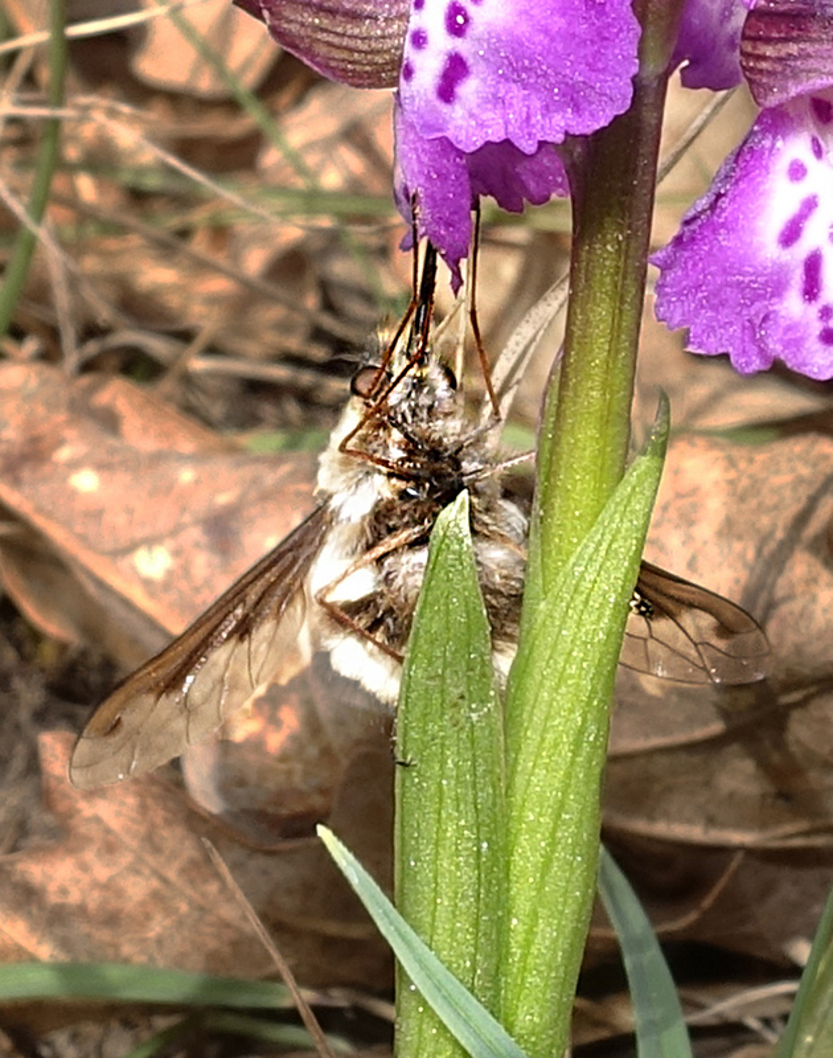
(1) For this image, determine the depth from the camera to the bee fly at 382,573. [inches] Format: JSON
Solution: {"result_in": 3.6}
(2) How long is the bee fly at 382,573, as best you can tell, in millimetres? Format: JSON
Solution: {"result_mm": 24}
